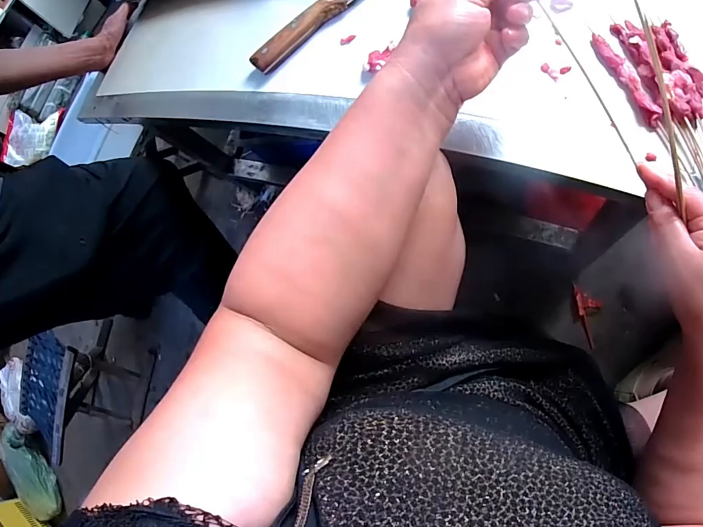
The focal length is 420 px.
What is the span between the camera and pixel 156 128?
2.488 ft

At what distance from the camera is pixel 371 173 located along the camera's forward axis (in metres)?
0.255

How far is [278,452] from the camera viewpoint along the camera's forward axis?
7.92 inches

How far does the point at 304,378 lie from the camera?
0.847 feet

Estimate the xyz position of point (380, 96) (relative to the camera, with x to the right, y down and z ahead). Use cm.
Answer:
(1.4, -10.4, 24.7)

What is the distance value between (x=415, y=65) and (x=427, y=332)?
0.764ft

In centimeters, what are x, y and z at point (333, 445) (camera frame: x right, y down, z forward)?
(-1.4, 10.3, 22.6)

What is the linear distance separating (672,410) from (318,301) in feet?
0.926

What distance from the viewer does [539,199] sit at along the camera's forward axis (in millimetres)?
671

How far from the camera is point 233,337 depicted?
246 millimetres

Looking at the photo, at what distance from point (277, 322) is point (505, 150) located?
0.742ft

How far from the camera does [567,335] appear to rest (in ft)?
2.423

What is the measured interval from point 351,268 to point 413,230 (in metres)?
0.061

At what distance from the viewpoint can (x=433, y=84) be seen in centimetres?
24.6

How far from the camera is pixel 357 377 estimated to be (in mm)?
348

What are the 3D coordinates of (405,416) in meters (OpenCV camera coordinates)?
(0.030, 0.093, 0.242)
